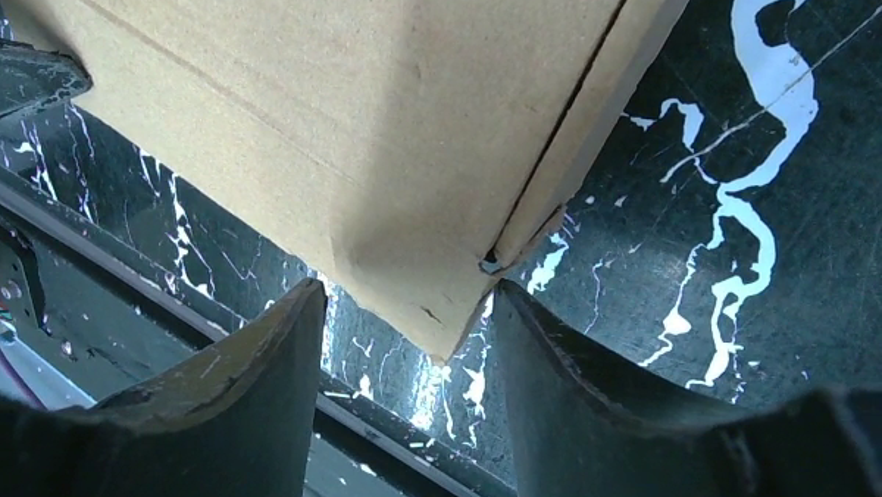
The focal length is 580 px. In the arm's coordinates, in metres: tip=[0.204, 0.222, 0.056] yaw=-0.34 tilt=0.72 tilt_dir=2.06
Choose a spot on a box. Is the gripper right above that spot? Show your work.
Box: pixel (387, 58)
Where the gripper would land: (410, 294)
Offset right in the picture ≈ 0.003 m
Offset up in the picture ≈ 0.061 m
Picture right, in the arm's axes = (cos(yaw), sin(yaw)) = (cos(-0.34), sin(-0.34)) = (0.943, -0.333)
Picture up, in the arm's axes = (-sin(yaw), cos(yaw)) = (0.333, 0.943)
Move = offset right × picture right + offset up × picture up = 0.003 × (0.943, -0.333) + 0.061 × (0.333, 0.943) = (0.023, 0.057) m
Target = tip + move = (0.204, 0.222) + (0.023, 0.057) = (0.227, 0.279) m
Length of the move = √(0.023² + 0.057²) = 0.061 m
Lined up (within 0.02 m)? 0.061 ≥ 0.02, so no
